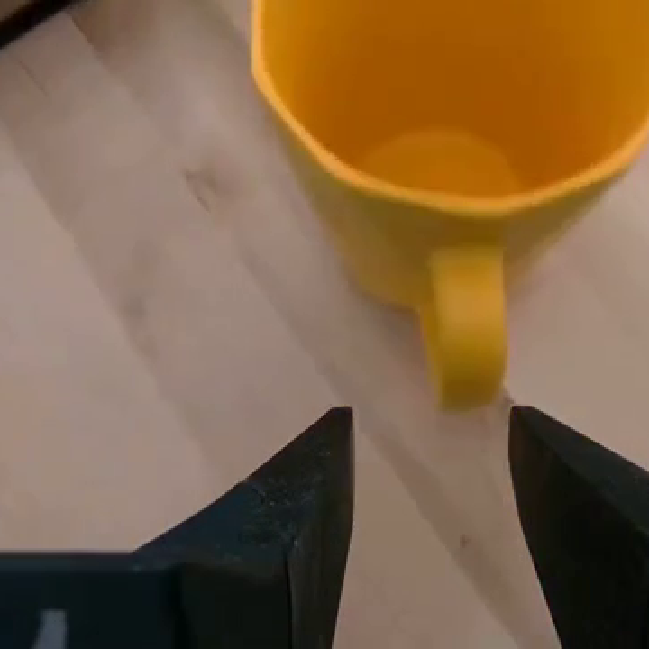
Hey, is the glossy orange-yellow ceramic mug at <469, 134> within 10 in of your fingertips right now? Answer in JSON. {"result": true}
